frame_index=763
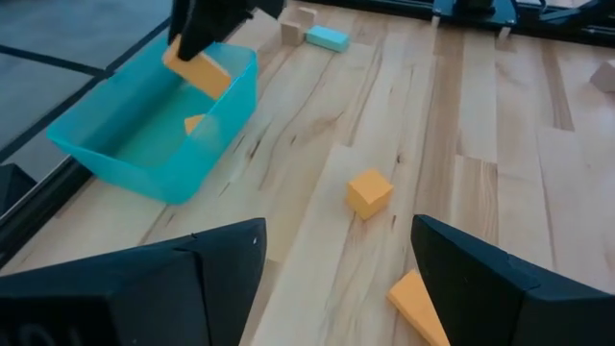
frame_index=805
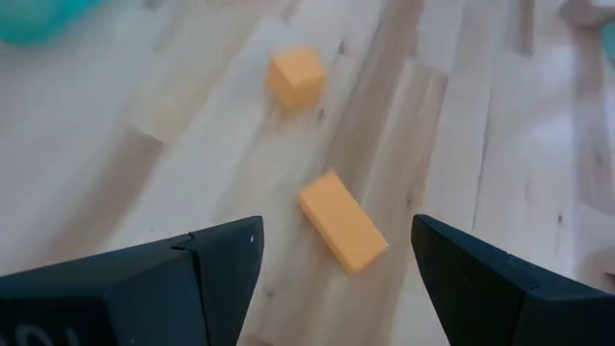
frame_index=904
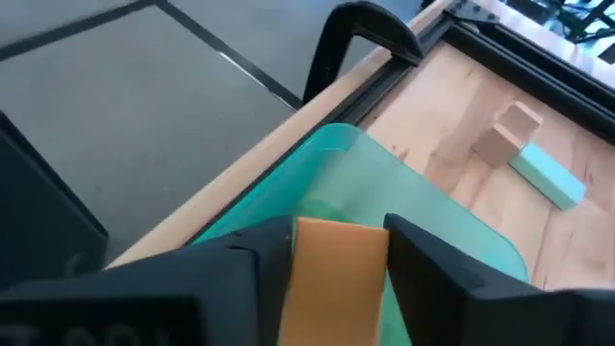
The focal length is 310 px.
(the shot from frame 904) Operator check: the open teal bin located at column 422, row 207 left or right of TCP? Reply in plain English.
The open teal bin located at column 422, row 207 is positioned to the gripper's right.
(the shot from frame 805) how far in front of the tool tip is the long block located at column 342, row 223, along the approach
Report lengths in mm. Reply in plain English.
The forward distance from the fingertips along the gripper's pointing direction to the long block located at column 342, row 223 is 80 millimetres.
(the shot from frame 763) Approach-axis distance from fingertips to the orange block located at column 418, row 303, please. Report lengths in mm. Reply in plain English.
Measured along the approach axis, the fingertips are short of the orange block located at column 418, row 303 by 92 millimetres.
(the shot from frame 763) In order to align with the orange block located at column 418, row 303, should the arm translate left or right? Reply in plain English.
Aligning the TCP with the orange block located at column 418, row 303 requires a shift to the right.
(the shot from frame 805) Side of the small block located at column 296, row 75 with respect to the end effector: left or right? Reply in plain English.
For alignment with the small block located at column 296, row 75, the direction of travel is left.
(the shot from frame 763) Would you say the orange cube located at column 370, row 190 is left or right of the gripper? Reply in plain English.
Relative to the gripper, the orange cube located at column 370, row 190 is on the right.
